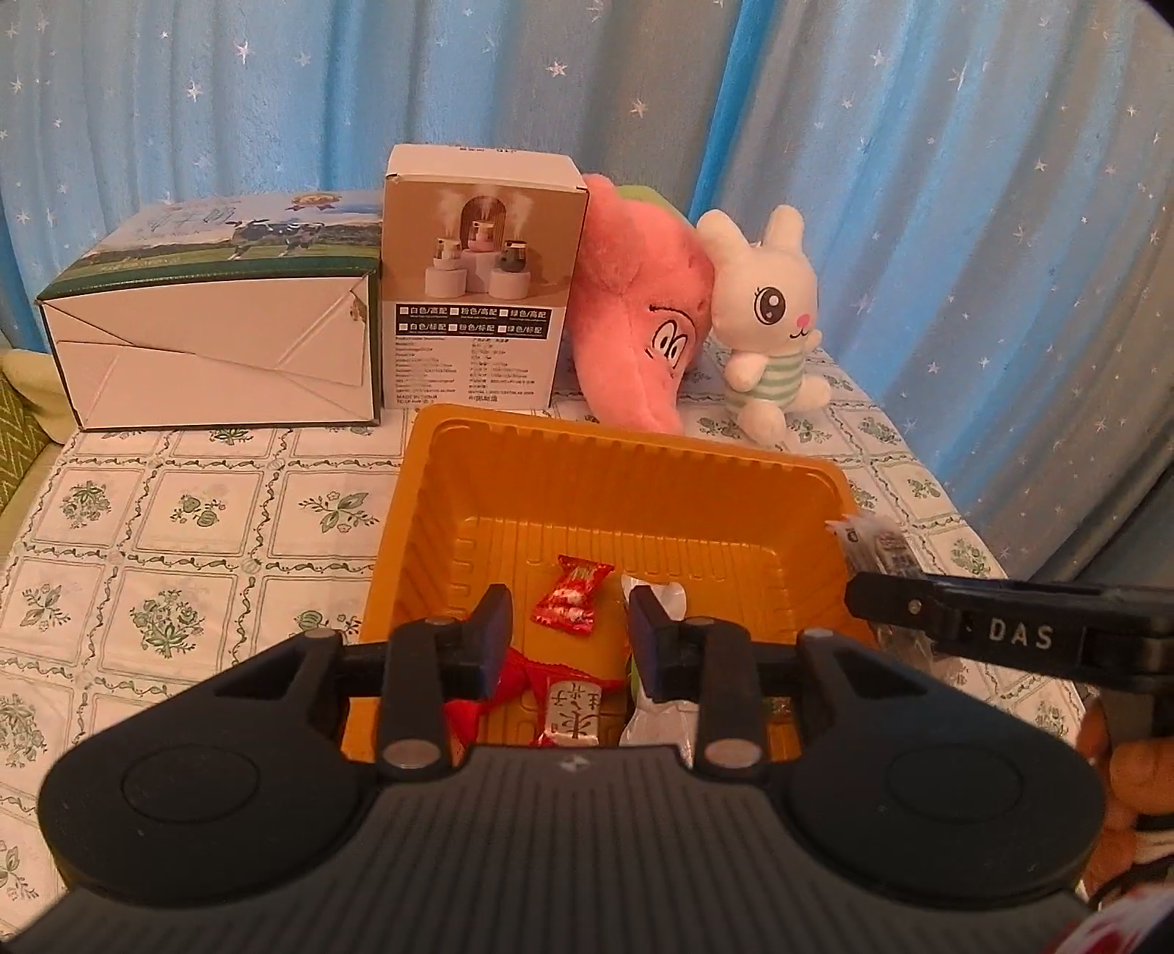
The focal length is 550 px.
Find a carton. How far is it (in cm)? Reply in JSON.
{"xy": [483, 230], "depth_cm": 33.0}
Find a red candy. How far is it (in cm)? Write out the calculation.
Location: (564, 607)
Opposite edges: (559, 629), (583, 559)
Span in pixels = sqrt((583 - 559)**2 + (629 - 559)**2) = 74 px
Physical span ~ 4.3 cm
Depth = focal length * physical span / span in pixels = 550 * 4.3 / 74 = 32.0 cm
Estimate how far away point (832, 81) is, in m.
0.432
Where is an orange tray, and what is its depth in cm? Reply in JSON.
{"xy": [495, 492], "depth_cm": 33.1}
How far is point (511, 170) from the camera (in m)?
0.327
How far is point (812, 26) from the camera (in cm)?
39.0
